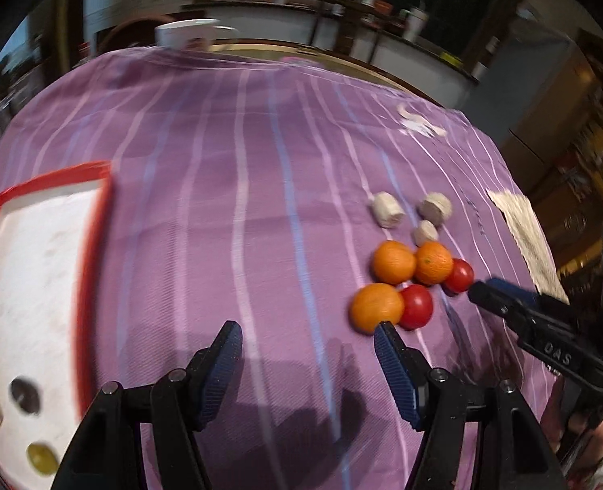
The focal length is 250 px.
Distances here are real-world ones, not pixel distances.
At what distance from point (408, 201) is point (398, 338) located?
0.20 metres

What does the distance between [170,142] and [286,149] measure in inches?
4.87

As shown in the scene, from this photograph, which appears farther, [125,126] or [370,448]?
[125,126]

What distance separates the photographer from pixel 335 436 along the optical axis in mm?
119

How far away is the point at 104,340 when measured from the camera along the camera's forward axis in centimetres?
11.6

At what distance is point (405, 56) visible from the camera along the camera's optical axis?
44.17 inches

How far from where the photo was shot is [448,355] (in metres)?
0.16

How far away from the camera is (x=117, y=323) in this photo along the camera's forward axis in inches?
4.91

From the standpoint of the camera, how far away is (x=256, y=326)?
0.15 m

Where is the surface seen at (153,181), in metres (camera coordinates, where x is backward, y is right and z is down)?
(-0.185, -0.130, -0.057)

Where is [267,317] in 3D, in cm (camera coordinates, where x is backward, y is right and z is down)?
(-15.5, -2.2, 4.7)

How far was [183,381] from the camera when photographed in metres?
0.07

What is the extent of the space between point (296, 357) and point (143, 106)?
13.60 inches

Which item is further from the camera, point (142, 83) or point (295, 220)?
point (142, 83)

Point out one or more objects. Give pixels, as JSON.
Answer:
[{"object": "green fruit", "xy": [42, 458]}, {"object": "dark fruit", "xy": [26, 395]}, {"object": "red-rimmed white tray", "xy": [87, 247]}]

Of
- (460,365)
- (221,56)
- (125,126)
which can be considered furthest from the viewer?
(221,56)

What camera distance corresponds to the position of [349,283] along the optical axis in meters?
0.18

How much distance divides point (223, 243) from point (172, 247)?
3.8 cm
